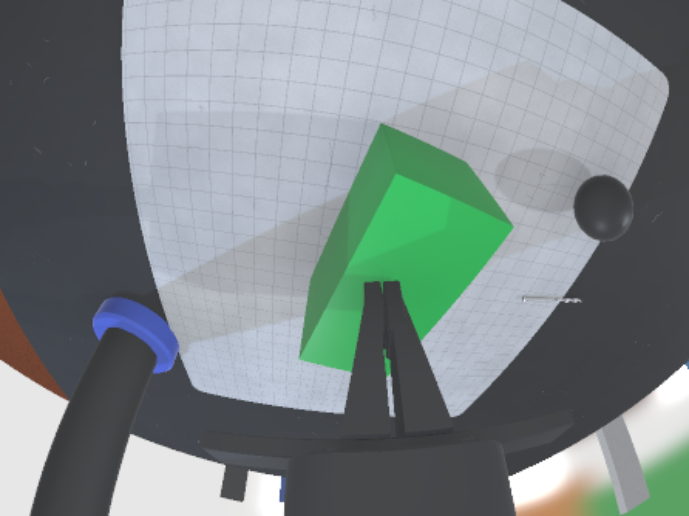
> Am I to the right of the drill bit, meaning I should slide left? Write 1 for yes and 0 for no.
0
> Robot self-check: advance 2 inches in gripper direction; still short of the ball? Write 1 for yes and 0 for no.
0
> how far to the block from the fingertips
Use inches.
1.1
